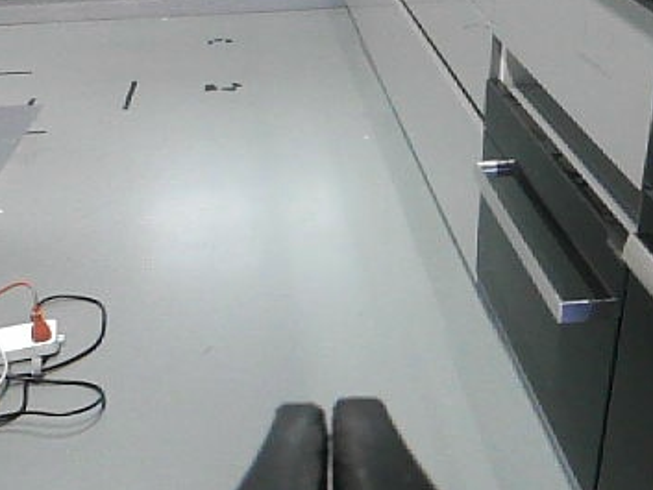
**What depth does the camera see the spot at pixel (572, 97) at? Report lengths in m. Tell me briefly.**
Estimated at 1.12 m.

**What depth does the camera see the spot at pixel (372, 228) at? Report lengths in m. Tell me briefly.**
Estimated at 2.15 m.

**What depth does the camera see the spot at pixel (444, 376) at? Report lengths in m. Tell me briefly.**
Estimated at 1.64 m.

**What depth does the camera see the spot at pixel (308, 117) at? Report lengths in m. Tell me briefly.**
Estimated at 2.82 m.

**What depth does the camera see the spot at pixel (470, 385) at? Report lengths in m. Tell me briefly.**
Estimated at 1.62 m.

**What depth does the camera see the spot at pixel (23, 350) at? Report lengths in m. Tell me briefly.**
Estimated at 1.69 m.

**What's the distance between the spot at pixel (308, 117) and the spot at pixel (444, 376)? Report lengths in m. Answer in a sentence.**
The distance is about 1.36 m.

